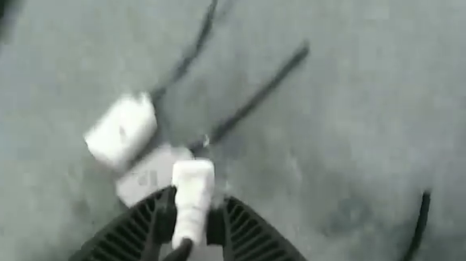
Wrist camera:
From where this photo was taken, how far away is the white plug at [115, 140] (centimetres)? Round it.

26cm

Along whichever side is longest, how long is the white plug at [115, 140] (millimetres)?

58mm

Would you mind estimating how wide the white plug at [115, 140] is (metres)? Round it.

0.04m

